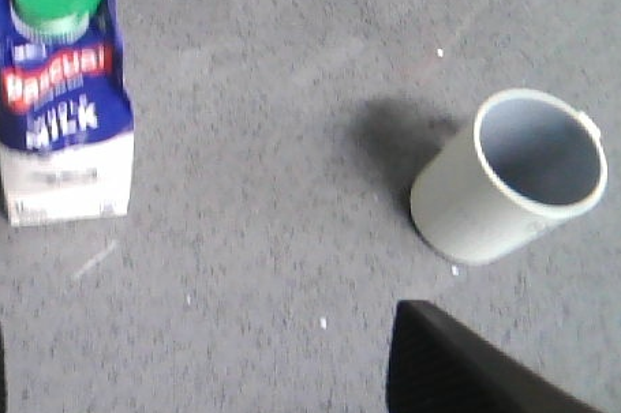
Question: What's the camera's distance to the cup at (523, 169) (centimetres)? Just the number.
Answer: 45.0

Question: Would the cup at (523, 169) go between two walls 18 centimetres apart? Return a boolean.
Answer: true

